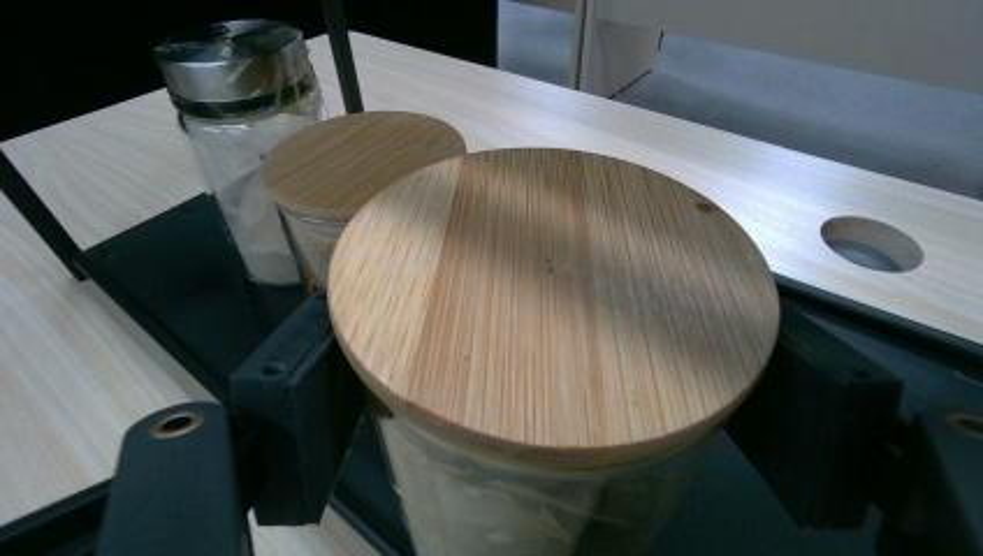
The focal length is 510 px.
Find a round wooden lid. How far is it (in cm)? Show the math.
Pixel: (555, 297)
Edges: (330, 308), (777, 308)
Size in pixels = 777 - 330 = 447 px
True size: about 6.4 cm
Distance from the camera = focal length * true size / size in pixels = 510 * 6.4 / 447 = 7.3 cm
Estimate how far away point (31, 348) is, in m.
0.284
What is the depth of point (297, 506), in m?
0.073
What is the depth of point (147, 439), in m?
0.062
